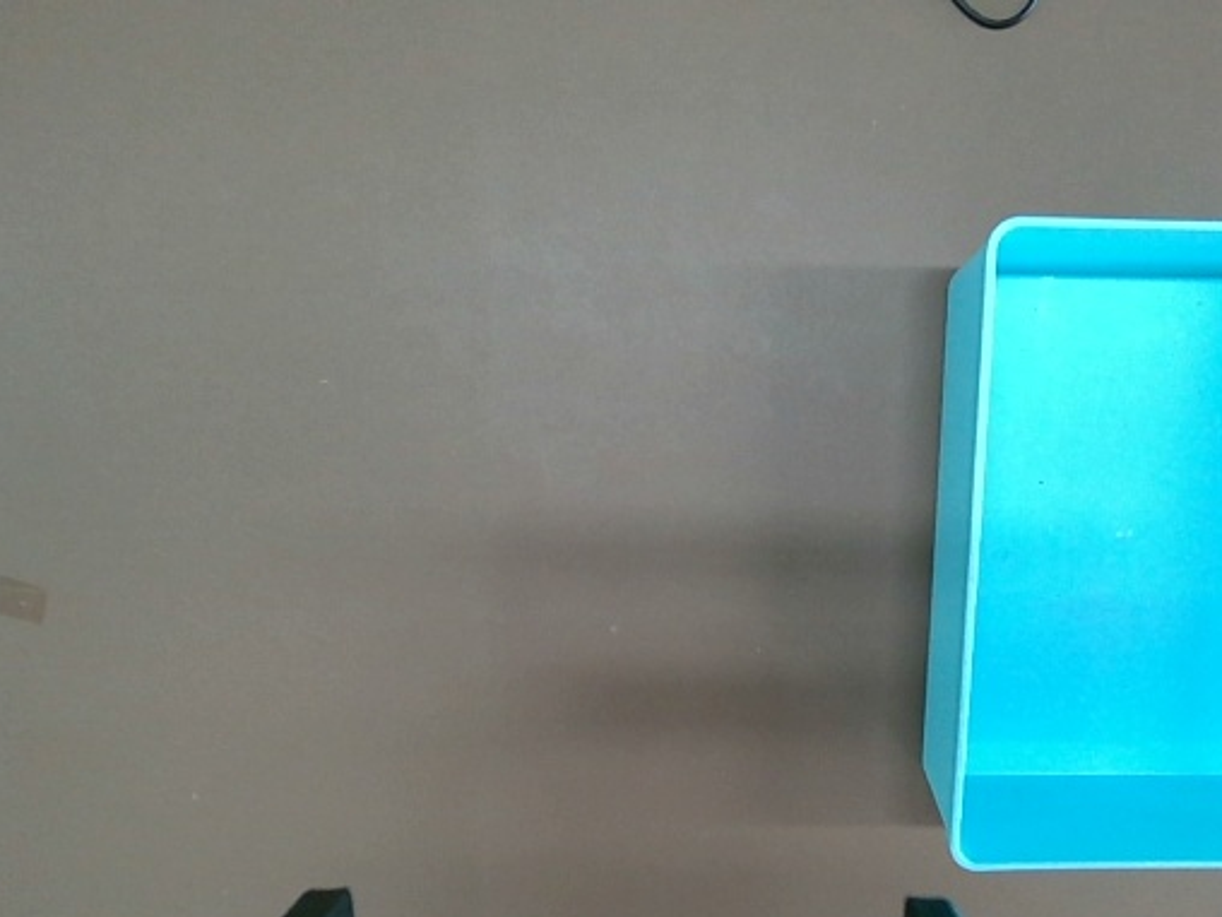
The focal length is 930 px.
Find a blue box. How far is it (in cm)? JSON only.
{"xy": [1199, 540], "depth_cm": 54.7}
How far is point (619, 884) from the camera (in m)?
0.58
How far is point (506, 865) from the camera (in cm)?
58.2
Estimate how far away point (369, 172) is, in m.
0.51
